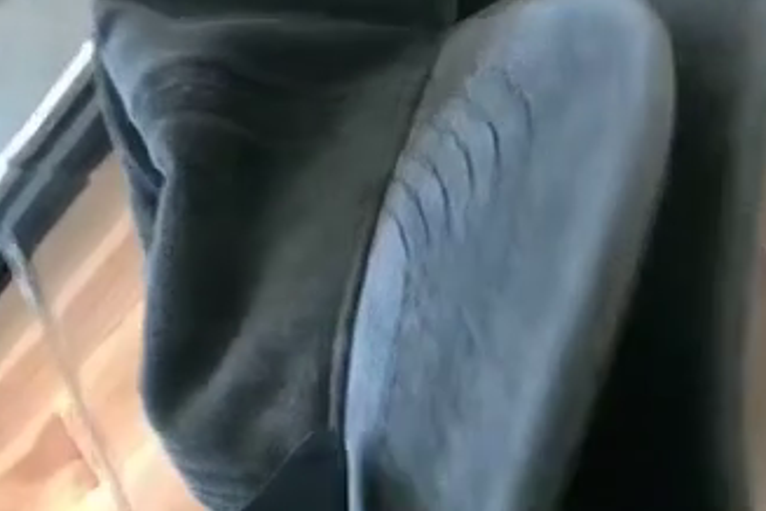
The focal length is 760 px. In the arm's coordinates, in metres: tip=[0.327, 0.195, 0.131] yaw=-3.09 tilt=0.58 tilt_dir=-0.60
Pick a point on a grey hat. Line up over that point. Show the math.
Grey hat: pixel (270, 212)
Spot straight below the gripper: (392, 466)
Error right in the image ~ -0.054 m
Error up in the image ~ 0.047 m
Image right, in the arm's axes = (cos(yaw), sin(yaw)) = (cos(-3.09), sin(-3.09)) = (-0.999, -0.052)
Image up, in the arm's axes = (-sin(yaw), cos(yaw)) = (0.052, -0.999)
Move = error right * image right + error up * image up = -0.054 * (-0.999, -0.052) + 0.047 * (0.052, -0.999) = (0.056, -0.044) m
Target = tip + move = (0.327, 0.195) + (0.056, -0.044) = (0.383, 0.151) m
Distance to move = sqrt(0.056**2 + (-0.044)**2) = 0.071 m
Lined up to begin with (within 0.02 m)? 0.071 >= 0.02, so no
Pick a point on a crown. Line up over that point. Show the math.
Crown: pixel (247, 329)
Spot straight below the gripper: (392, 466)
Error right in the image ~ -0.056 m
Error up in the image ~ 0.019 m
Image right, in the arm's axes = (cos(yaw), sin(yaw)) = (cos(-3.09), sin(-3.09)) = (-0.999, -0.052)
Image up, in the arm's axes = (-sin(yaw), cos(yaw)) = (0.052, -0.999)
Move = error right * image right + error up * image up = -0.056 * (-0.999, -0.052) + 0.019 * (0.052, -0.999) = (0.057, -0.016) m
Target = tip + move = (0.327, 0.195) + (0.057, -0.016) = (0.384, 0.179) m
Distance to move = sqrt(0.057**2 + (-0.016)**2) = 0.059 m
Lined up to begin with (within 0.02 m)? 0.059 >= 0.02, so no
